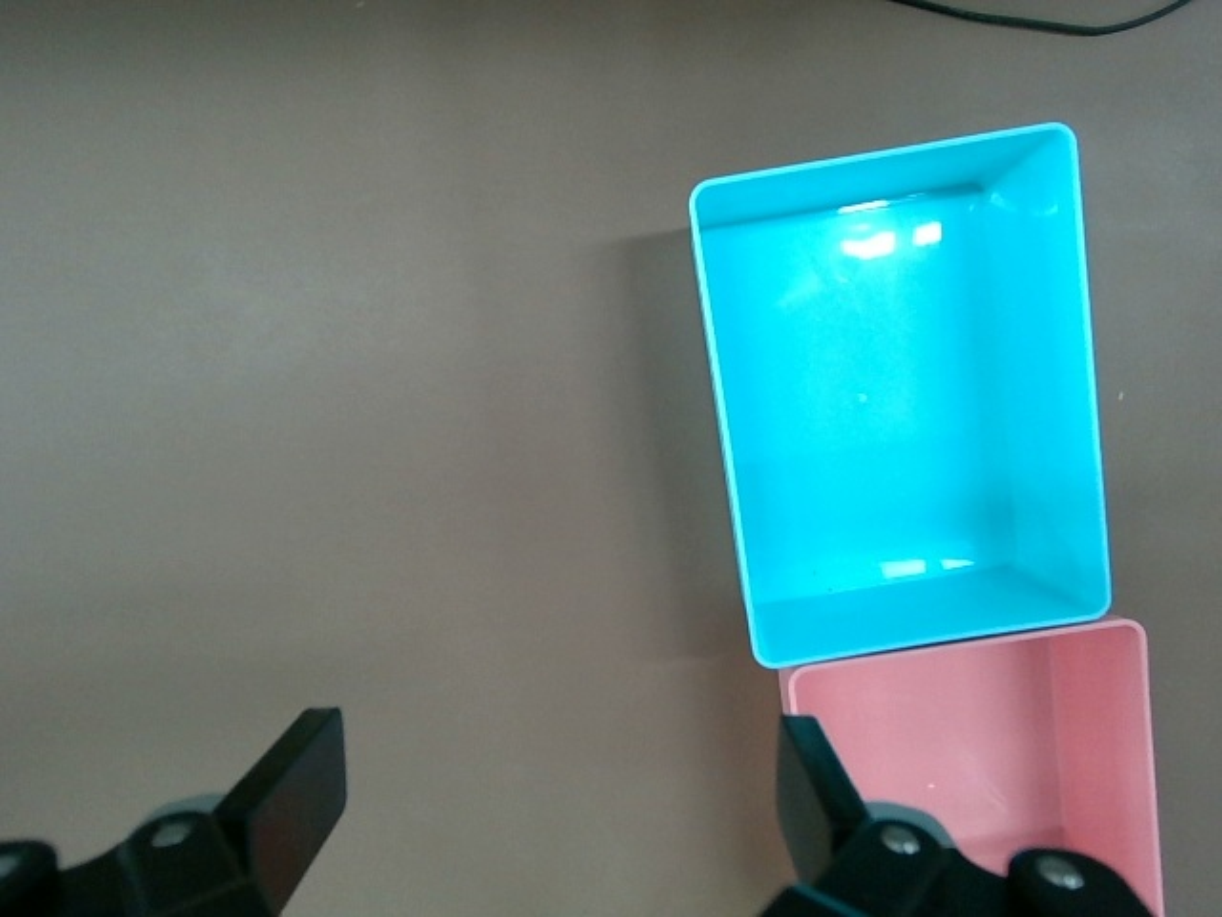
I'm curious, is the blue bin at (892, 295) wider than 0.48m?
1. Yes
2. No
2.
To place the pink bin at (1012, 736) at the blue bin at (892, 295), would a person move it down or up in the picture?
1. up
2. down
1.
